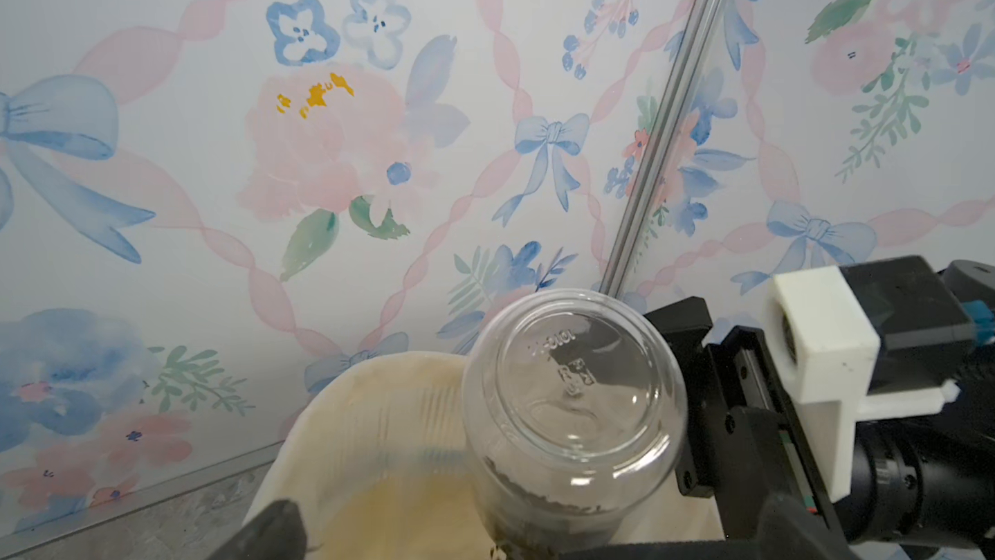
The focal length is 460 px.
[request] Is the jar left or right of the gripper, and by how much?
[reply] right 0.014m
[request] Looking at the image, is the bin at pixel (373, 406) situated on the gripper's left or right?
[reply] left
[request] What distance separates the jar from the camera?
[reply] 0.156m
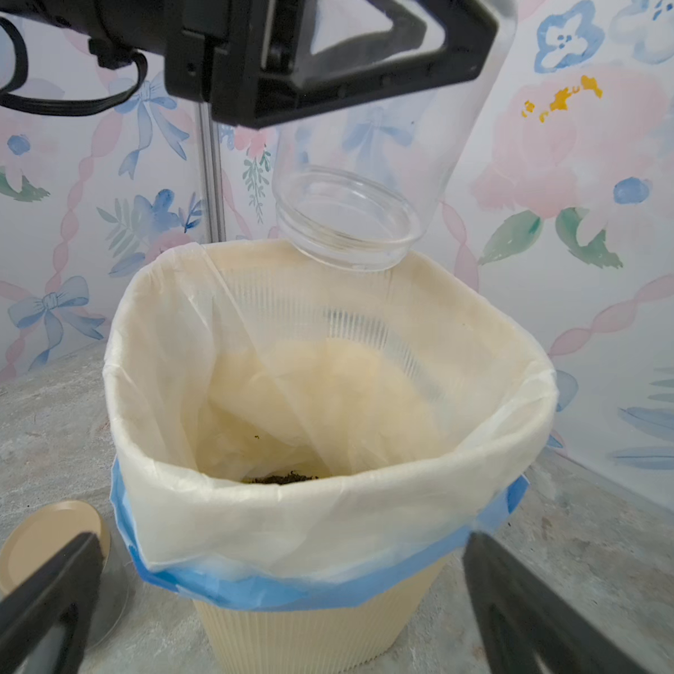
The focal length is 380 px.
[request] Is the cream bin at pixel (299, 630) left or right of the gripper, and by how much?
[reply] right 0.006m
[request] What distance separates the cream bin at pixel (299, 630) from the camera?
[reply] 0.251m
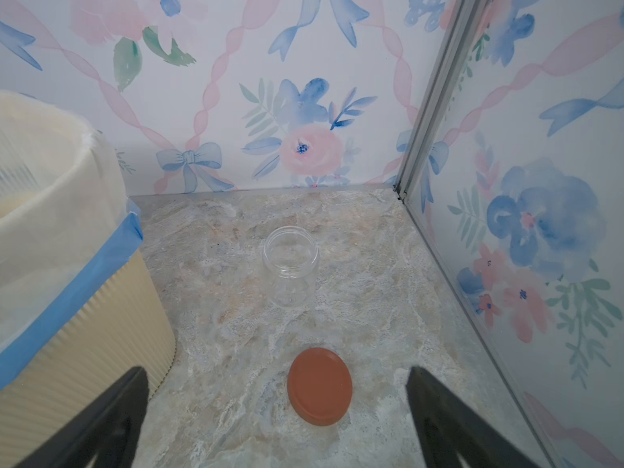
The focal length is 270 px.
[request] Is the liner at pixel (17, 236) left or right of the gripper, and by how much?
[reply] left 0.140m
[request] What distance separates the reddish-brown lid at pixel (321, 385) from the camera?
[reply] 0.345m
